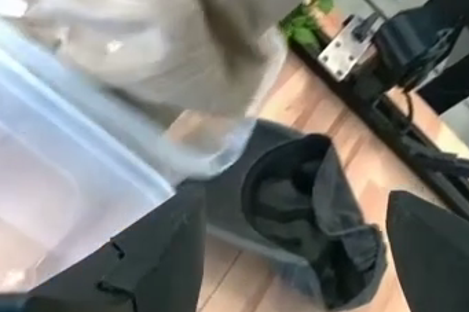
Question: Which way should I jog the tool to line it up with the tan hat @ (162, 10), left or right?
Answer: left

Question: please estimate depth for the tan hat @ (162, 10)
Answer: 11.9 in

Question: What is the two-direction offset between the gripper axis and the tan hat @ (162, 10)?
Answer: left by 3.1 in, then up by 1.2 in

